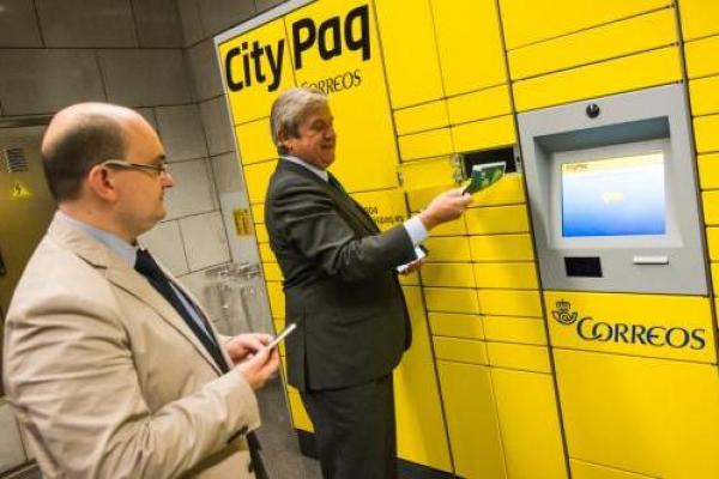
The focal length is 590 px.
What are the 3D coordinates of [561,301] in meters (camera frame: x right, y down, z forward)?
(0.68, 0.21, 2.01)

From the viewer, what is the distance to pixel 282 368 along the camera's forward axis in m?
3.17

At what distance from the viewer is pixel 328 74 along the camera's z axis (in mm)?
2461

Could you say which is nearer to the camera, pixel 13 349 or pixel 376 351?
pixel 13 349

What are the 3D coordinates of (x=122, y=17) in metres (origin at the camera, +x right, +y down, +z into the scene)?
(-1.69, -1.59, 4.23)

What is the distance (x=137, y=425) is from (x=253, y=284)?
3362 millimetres

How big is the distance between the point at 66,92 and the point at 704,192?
381 cm

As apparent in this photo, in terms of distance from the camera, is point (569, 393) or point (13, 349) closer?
point (13, 349)

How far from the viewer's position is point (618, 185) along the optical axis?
179 cm

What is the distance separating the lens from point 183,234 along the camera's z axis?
457 centimetres

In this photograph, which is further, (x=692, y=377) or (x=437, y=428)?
(x=437, y=428)

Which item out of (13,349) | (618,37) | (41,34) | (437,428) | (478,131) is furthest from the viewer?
(41,34)

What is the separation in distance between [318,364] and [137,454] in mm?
1033

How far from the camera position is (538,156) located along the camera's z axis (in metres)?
1.94

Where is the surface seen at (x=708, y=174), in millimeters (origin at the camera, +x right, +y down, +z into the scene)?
(958, -179, 1624)

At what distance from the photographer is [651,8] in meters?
1.61

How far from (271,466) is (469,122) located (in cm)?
208

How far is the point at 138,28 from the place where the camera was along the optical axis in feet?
14.2

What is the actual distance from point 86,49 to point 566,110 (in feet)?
11.4

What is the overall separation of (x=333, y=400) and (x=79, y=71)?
3.19 meters

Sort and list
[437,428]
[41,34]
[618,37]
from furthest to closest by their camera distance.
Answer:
1. [41,34]
2. [437,428]
3. [618,37]

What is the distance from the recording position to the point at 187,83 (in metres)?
4.62

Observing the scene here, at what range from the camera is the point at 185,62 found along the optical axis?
461 centimetres
